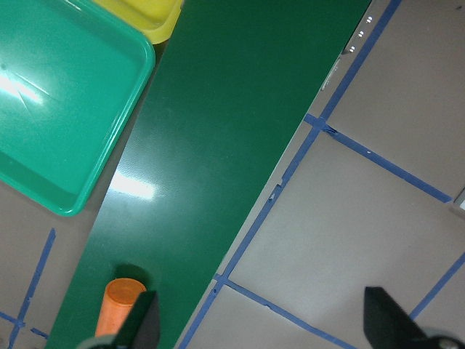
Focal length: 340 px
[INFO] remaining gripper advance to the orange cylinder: 8.4 inches
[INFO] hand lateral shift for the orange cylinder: left 5.5 inches
